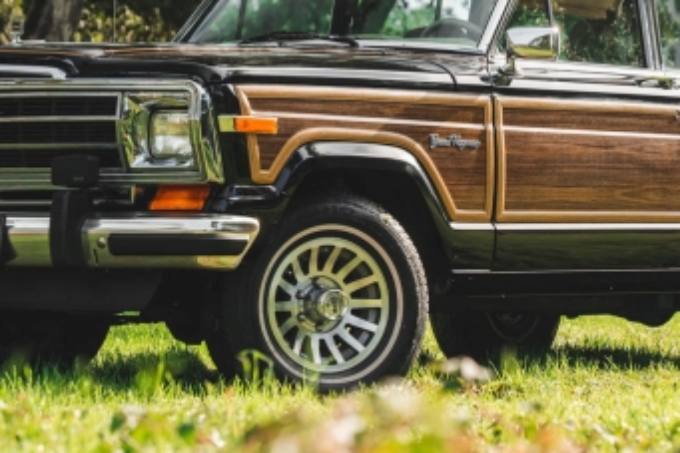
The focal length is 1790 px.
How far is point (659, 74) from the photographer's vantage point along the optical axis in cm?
849

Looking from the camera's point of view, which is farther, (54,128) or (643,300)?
(643,300)

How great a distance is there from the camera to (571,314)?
28.4 feet

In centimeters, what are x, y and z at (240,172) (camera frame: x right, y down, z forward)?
(-37, -20, 675)

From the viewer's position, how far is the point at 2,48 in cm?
745

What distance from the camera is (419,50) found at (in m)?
7.75

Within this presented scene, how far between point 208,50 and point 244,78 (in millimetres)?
699

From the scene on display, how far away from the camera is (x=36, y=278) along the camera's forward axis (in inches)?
277

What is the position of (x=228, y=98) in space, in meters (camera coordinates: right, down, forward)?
(-0.42, -0.48, 6.73)

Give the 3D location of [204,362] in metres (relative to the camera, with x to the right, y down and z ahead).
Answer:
(-0.67, 0.67, 8.92)

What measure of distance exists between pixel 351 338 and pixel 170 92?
4.00 ft

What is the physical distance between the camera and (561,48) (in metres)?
8.15

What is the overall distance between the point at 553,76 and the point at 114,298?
232 centimetres

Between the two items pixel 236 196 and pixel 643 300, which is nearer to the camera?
pixel 236 196

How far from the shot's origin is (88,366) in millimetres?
8086

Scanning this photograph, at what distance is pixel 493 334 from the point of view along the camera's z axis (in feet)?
32.8

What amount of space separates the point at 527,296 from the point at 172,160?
2003 mm

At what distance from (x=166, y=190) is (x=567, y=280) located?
83.2 inches

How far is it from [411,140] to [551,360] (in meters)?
2.70

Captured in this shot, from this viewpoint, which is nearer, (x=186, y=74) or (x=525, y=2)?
(x=186, y=74)

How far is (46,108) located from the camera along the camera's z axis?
7.10m
